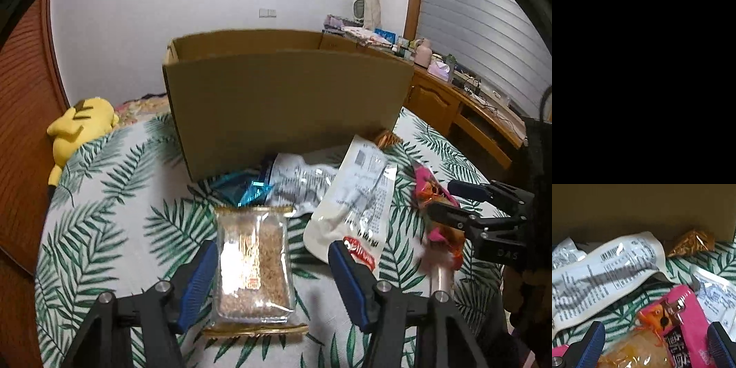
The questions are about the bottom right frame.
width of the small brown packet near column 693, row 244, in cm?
Approx. 2.6 cm.
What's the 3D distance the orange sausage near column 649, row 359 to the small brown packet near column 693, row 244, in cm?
Approx. 13.0 cm.
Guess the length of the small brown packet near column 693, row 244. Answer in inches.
Approx. 1.8 in.
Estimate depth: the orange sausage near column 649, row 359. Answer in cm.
Approx. 10.5 cm.
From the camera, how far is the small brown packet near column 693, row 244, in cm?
Approx. 19.5 cm.
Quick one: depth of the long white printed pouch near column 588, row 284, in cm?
Approx. 16.5 cm.
